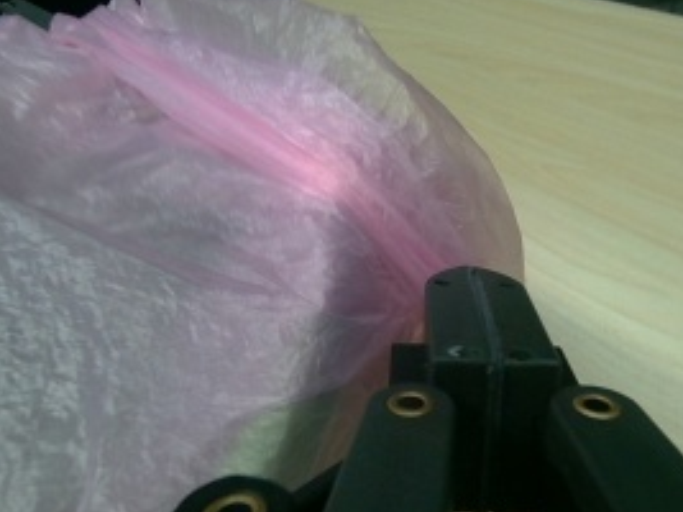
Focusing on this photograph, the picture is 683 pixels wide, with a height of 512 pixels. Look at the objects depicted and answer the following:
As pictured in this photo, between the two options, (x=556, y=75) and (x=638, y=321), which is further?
(x=556, y=75)

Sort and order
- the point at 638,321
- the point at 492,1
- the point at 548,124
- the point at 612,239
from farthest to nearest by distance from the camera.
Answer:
the point at 492,1 > the point at 548,124 > the point at 612,239 > the point at 638,321

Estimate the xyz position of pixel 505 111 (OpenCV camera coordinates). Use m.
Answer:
(0.121, -0.107, 0.400)

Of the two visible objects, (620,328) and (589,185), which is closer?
(620,328)

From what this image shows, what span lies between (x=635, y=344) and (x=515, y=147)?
16.7 cm

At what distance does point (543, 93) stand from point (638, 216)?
13.6 centimetres

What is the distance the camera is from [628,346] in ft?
0.86

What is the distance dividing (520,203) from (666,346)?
127 millimetres

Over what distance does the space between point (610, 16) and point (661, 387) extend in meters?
0.32

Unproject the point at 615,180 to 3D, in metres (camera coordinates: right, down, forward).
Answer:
(0.170, -0.047, 0.328)

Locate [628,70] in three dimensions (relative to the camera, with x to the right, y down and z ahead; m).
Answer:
(0.208, -0.135, 0.383)

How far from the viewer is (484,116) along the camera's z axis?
15.96 inches

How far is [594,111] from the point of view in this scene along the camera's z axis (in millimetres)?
370

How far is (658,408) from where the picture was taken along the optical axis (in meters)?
0.24

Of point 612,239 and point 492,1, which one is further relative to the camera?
point 492,1

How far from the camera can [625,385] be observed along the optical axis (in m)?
0.25

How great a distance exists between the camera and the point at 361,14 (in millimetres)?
561

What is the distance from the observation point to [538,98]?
397 millimetres

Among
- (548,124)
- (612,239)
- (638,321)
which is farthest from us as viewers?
(548,124)

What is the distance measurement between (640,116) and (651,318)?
0.516ft

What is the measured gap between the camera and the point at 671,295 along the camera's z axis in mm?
271

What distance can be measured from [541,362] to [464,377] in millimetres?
11

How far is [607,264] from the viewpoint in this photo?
0.968 feet
